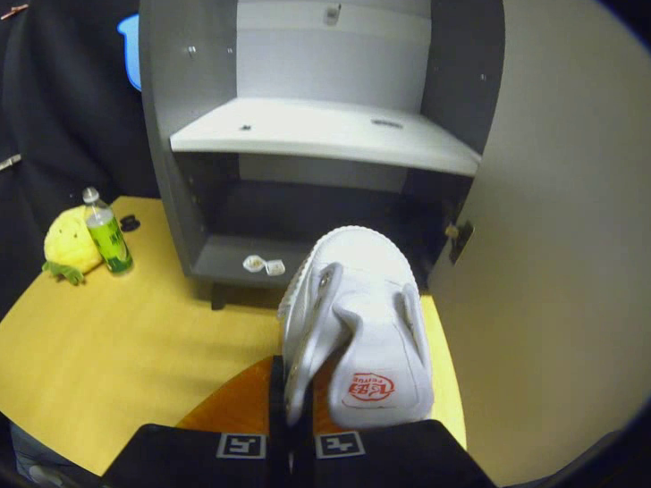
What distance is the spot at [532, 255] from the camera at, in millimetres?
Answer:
208 mm
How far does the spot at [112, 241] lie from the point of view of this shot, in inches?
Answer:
18.3 in
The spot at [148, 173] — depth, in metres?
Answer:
0.704 m
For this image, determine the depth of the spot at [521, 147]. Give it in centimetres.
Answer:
21.2 cm
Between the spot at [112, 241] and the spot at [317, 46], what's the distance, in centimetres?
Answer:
56.8 cm
